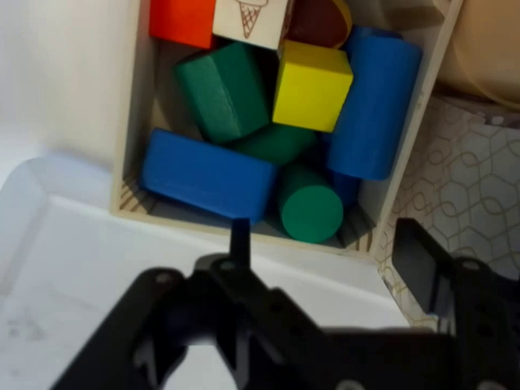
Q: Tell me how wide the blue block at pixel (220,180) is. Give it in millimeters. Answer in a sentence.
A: The span of the blue block at pixel (220,180) from edge to edge is 29 mm.
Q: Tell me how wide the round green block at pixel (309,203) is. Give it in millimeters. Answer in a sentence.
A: The span of the round green block at pixel (309,203) from edge to edge is 28 mm.
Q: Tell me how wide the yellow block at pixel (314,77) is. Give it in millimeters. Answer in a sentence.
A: The span of the yellow block at pixel (314,77) from edge to edge is 31 mm.
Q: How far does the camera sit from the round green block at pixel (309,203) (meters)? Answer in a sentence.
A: Measured from the camera, the round green block at pixel (309,203) is 0.187 m away.
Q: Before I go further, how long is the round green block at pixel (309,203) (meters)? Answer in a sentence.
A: Physically, the round green block at pixel (309,203) is about 0.040 m in length.
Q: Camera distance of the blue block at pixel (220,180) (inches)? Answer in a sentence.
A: The blue block at pixel (220,180) has a depth from the camera of 7.2 in.
